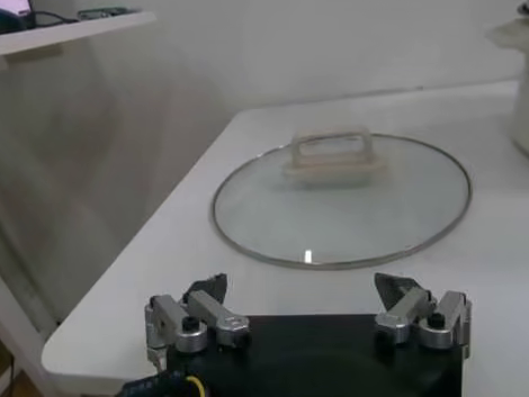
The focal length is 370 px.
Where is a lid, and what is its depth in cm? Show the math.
Location: (352, 196)
Opposite edges: (214, 199), (469, 199)
Size in the image = 469 - 214 = 255 px
Actual size ~ 27.4 cm
Depth = focal length * actual size / size in the image = 370 * 27.4 / 255 = 39.8 cm
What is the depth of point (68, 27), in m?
0.435
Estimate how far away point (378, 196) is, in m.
0.389
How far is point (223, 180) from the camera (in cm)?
49.0
